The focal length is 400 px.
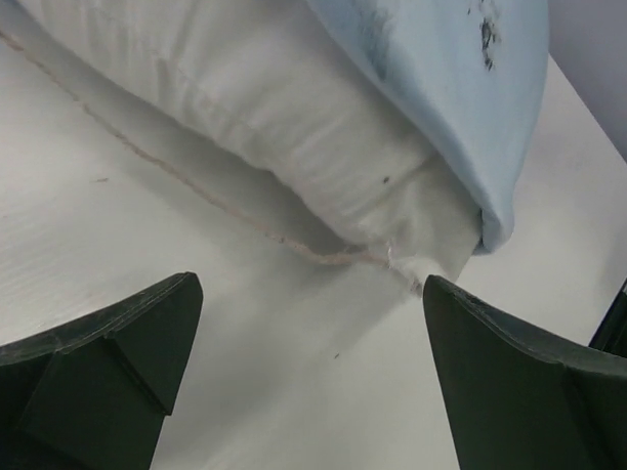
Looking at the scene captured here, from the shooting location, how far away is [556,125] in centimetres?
47.5

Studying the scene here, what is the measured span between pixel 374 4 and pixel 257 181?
0.562 ft

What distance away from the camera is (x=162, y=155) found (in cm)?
24.1

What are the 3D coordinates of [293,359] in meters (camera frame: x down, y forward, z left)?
(0.072, 0.232, 0.012)

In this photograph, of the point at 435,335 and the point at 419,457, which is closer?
the point at 435,335

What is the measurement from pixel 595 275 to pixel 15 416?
1.562 ft

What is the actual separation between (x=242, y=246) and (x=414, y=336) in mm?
133

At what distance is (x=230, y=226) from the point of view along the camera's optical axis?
24.4 centimetres

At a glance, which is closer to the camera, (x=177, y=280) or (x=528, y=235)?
(x=177, y=280)

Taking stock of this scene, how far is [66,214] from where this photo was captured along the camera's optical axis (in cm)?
20.6

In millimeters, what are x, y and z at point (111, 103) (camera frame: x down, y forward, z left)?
(-77, 237, 119)

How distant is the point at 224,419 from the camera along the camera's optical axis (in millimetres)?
205

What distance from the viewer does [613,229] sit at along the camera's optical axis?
0.449 m

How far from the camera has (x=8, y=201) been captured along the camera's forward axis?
0.197 metres

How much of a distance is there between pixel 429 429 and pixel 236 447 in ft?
0.416

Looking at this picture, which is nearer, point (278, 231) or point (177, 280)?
point (177, 280)

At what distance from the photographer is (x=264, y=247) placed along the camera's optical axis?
9.81 inches
